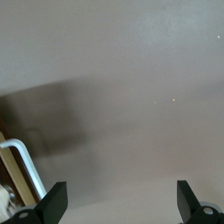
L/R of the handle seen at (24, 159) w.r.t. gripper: left
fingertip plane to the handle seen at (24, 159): 6.4 inches
